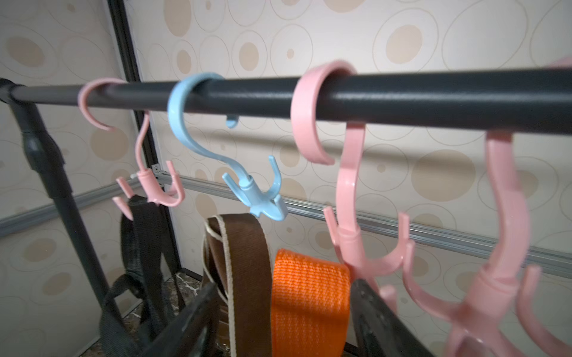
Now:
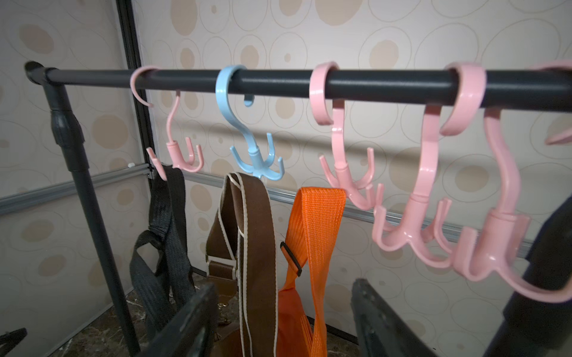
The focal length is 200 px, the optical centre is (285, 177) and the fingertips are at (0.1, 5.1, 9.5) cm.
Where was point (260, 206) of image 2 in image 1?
[252, 259]
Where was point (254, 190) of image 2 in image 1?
[244, 237]
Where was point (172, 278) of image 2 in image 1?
[157, 328]
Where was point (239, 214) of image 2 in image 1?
[222, 273]
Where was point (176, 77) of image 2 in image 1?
[134, 91]
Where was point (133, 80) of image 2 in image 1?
[82, 98]
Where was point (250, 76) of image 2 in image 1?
[221, 89]
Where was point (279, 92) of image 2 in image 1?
[256, 111]
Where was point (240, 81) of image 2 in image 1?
[207, 96]
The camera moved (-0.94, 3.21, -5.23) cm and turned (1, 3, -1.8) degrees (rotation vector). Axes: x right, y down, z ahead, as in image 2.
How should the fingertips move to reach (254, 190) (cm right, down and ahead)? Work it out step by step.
Match in image 1: (244, 237)
Lens distortion: small
With the camera's turn undone = (244, 237) rotated by (-1, -3, 1.8) degrees = (231, 240)
Parallax in y = 240 − 190 = 50 px
Pixels from centre = 240 − 177 = 63 px
Depth = (focal length × move down − pixels from centre × move ahead) ÷ parallax = (200 × 3.21 − 63 × (-5.23)) ÷ 50 = (642 − (-329.49)) ÷ 50 = 971.49 ÷ 50 = 19.4 cm
Right of the camera = (x − centre x) × depth ÷ focal length = (254 − 285) × 19.4 ÷ 200 = -3.0 cm
Down from the camera = (y − centre y) × depth ÷ focal length = (190 − 177) × 19.4 ÷ 200 = 1.3 cm
Offset = (right, down, depth) − fingertips = (-3.0, 1.3, 19.4) − (0.1, 5.1, 9.5) = (-3.1, -3.8, 9.9) cm
Between the fingers? no
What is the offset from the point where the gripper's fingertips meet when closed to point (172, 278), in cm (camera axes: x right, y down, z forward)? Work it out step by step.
Match in image 1: (157, 328)
Lens distortion: small
With the camera's turn undone = (157, 328) rotated by (-1, -3, 1.8) degrees = (135, 335)
Parallax in y = 335 − 278 = 57 px
Pixels from centre = 335 − 177 = 158 px
Depth = (focal length × move down − pixels from centre × move ahead) ÷ parallax = (200 × 3.21 − 158 × (-5.23)) ÷ 57 = (642 − (-826.34)) ÷ 57 = 1468.34 ÷ 57 = 25.8 cm
Right of the camera ≈ -14.5 cm
Down from the camera ≈ 12.3 cm
Offset = (right, down, depth) − fingertips = (-14.5, 12.3, 25.8) − (0.1, 5.1, 9.5) = (-14.6, 7.2, 16.3) cm
Between the fingers? no
